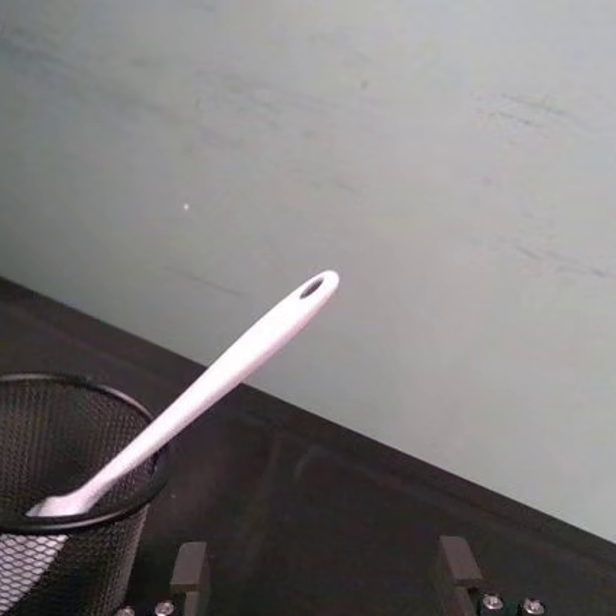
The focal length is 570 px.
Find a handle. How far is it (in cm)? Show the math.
Pixel: (274, 331)
Edge pixels: (72, 503), (337, 276)
Span in pixels = √((337 - 72)² + (503 - 276)²) = 349 px
Actual span ≈ 13.1 cm
Distance from the camera = focal length × actual span / span in pixels = 570 × 13.1 / 349 = 21.4 cm
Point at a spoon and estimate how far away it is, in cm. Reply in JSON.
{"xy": [13, 563], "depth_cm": 17.4}
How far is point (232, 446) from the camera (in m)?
0.40
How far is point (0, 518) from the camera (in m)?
0.17
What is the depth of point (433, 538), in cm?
37.3
